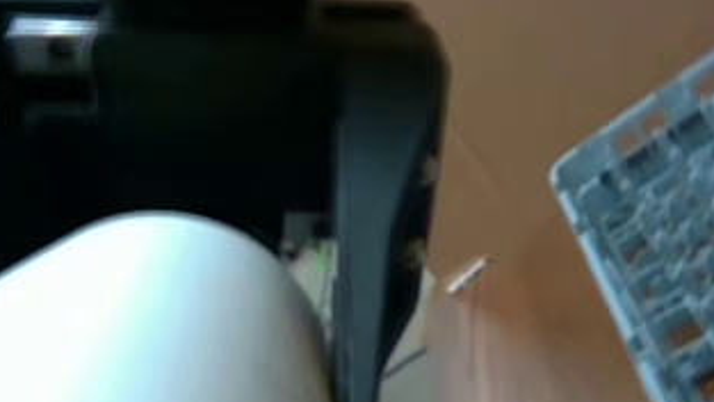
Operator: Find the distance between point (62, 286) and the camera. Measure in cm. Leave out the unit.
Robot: 9.1
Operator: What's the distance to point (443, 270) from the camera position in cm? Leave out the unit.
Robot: 98.2
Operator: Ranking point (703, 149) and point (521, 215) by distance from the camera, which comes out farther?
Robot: point (521, 215)
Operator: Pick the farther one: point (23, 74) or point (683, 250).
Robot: point (683, 250)
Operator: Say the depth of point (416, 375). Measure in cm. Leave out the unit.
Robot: 88.8
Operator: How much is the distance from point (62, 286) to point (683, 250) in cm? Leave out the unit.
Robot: 69.7
